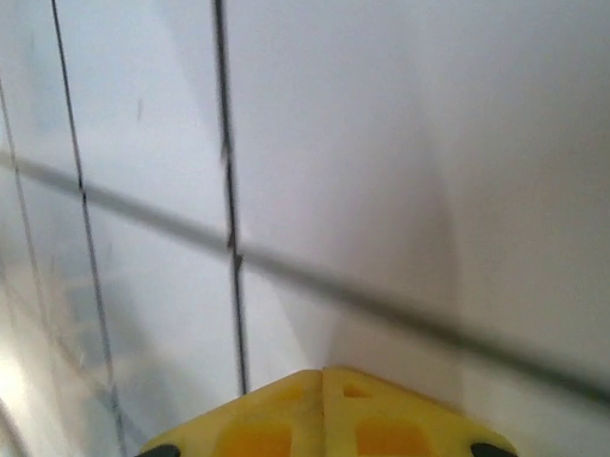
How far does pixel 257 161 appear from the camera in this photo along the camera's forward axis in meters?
0.099

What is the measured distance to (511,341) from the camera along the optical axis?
6.6cm

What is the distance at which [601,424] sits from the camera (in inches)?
2.33

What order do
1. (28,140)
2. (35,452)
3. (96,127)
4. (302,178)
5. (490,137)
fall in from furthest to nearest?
(35,452)
(28,140)
(96,127)
(302,178)
(490,137)

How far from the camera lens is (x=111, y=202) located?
163mm

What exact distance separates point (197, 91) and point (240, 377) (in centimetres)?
7.3

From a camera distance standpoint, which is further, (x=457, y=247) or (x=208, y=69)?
(x=208, y=69)

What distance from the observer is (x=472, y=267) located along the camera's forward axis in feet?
0.223

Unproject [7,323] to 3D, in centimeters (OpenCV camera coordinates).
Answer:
(-23.9, 7.7, 38.0)

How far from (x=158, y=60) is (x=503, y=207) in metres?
0.095

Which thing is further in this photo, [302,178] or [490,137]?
[302,178]

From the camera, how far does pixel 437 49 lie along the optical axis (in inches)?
2.53

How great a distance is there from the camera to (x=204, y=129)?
0.364ft

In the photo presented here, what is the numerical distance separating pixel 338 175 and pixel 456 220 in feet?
0.077

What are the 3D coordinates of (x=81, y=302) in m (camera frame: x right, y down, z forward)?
(-0.101, 0.033, 0.215)

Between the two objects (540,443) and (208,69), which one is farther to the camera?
(208,69)

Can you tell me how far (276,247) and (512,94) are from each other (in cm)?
5.7

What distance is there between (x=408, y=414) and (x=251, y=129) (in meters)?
0.062

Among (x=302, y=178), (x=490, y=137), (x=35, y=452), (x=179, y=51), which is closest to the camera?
(x=490, y=137)

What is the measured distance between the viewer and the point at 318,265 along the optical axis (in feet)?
0.301

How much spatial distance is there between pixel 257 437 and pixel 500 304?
4.1 cm

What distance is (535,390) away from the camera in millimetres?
65

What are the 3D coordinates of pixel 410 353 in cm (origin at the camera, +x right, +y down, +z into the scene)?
(1.8, 2.1, 8.0)
